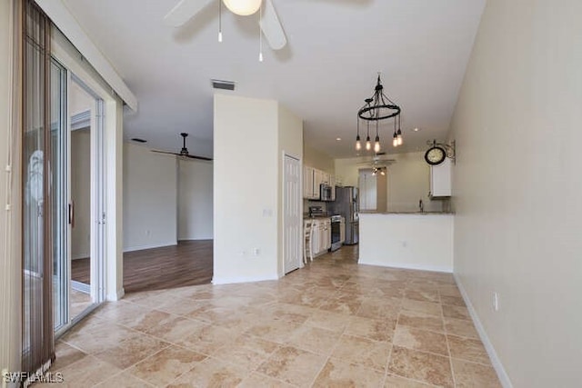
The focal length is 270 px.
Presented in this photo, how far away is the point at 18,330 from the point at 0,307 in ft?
0.77

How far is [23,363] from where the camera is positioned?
177cm

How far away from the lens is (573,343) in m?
1.00

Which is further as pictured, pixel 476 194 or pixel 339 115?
pixel 339 115

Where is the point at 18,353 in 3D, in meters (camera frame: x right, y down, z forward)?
(-1.74, 1.02, 1.73)

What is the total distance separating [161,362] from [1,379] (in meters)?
0.88

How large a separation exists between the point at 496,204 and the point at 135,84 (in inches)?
172

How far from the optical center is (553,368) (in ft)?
3.77

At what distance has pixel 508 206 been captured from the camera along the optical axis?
67.7 inches

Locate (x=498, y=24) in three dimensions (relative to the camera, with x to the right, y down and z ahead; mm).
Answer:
(1470, -1203, 1920)

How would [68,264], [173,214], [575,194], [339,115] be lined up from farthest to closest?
[173,214]
[339,115]
[68,264]
[575,194]

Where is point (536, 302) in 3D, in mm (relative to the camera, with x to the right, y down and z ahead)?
(1196, 528, 1324)

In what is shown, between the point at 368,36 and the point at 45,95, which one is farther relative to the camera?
the point at 368,36

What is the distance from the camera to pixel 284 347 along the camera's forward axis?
88.7 inches

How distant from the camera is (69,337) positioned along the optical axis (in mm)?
2438

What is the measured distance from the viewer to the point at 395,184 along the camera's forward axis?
8.52m

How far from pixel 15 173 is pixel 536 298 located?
3057 millimetres

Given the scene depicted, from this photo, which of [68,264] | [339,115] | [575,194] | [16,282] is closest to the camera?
[575,194]

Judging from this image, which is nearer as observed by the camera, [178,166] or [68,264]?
[68,264]

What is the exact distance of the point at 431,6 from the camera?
2.25 meters

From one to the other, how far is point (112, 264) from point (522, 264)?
4000mm

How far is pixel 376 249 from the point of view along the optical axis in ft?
18.1

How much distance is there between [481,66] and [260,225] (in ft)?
10.9
